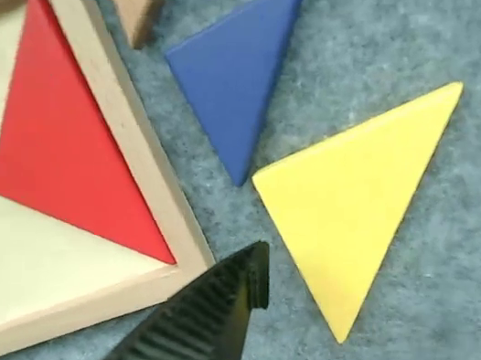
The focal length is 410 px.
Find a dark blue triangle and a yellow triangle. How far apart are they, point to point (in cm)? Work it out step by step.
Dark blue triangle: at (237, 70), depth: about 12.2 cm
Yellow triangle: at (358, 205), depth: about 13.0 cm
Offset in the image plane: about 5.5 cm
Depth offset = 13.0 - 12.2 = 0.8 cm
Straight-line distance = sqrt(offset in the image plane^2 + depth offset^2) = sqrt(5.5^2 + 0.8^2) = 5.6 cm
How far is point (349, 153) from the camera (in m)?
0.126
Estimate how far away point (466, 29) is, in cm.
12.0
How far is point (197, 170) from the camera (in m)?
0.141
